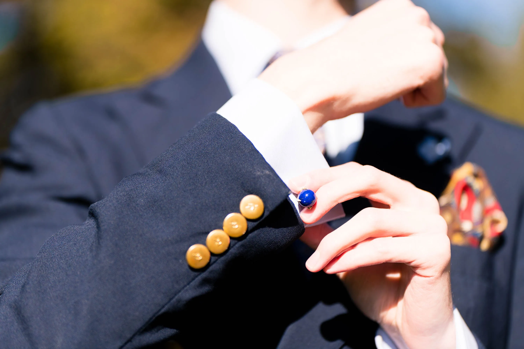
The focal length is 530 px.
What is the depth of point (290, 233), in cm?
31.6
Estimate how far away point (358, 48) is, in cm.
35.8
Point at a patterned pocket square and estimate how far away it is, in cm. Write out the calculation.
Position in the image: (472, 209)
Opposite edges: (460, 166), (483, 250)
Apparent size = sqrt((483 - 460)^2 + (250 - 166)^2) = 87 px
Actual size: about 7.5 cm
Depth = focal length * actual size / apparent size = 530 * 7.5 / 87 = 45.7 cm
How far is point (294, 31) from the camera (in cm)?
50.8
